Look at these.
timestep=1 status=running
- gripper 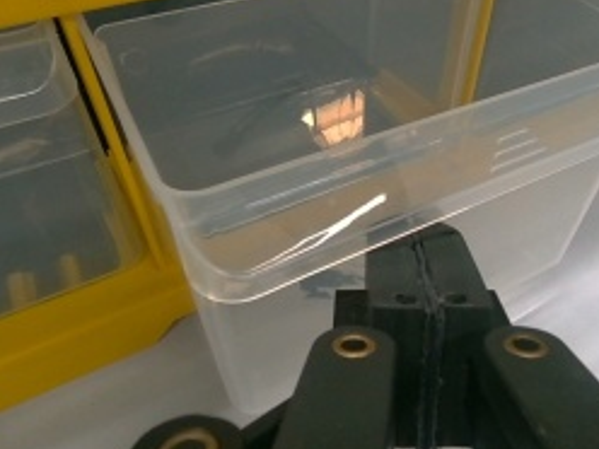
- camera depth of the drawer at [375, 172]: 79 millimeters
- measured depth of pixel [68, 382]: 174 millimeters
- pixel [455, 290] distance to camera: 79 millimeters
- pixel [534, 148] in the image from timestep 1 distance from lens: 91 millimeters
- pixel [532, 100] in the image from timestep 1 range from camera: 84 millimeters
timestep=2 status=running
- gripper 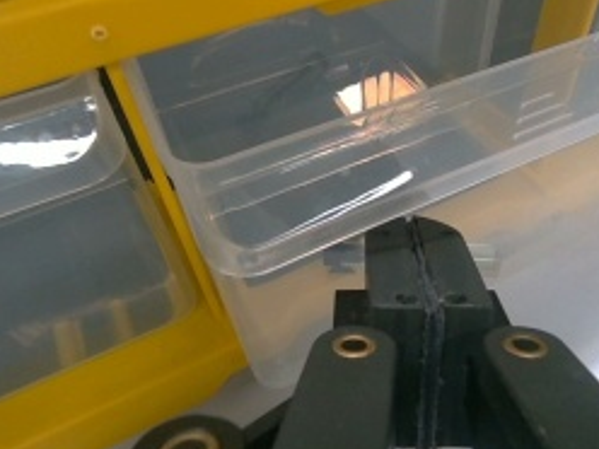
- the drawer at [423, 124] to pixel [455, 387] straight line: 40 millimeters
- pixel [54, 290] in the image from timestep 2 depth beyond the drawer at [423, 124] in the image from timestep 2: 54 millimeters
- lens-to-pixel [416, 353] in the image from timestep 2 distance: 78 millimeters
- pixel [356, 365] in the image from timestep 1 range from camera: 67 millimeters
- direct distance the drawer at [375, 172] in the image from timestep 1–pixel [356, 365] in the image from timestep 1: 29 millimeters
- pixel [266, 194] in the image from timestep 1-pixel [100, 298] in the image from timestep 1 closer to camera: pixel [266, 194] in the image from timestep 1
